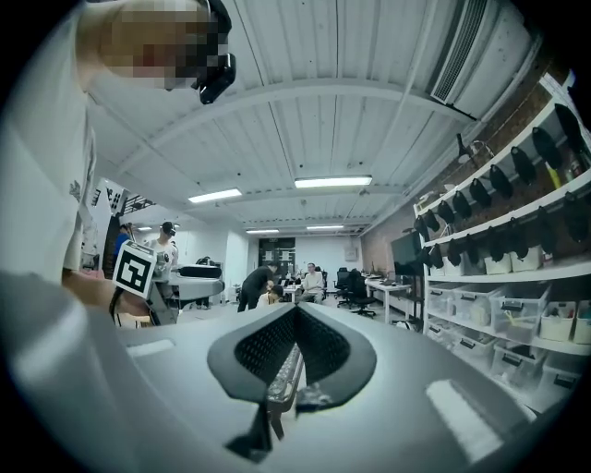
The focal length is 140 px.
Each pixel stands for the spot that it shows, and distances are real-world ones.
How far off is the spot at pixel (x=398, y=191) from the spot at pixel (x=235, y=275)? 208.0 inches
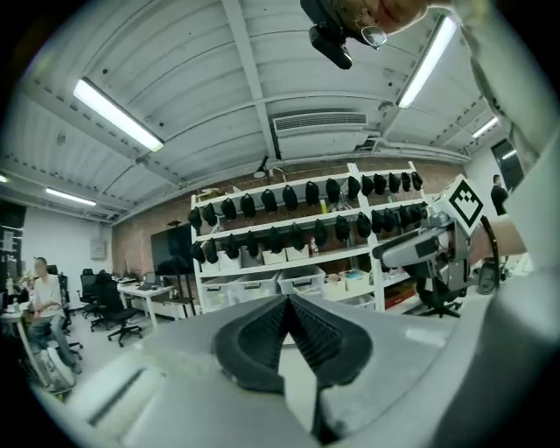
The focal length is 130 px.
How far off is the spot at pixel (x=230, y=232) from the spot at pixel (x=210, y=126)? 56.8 inches
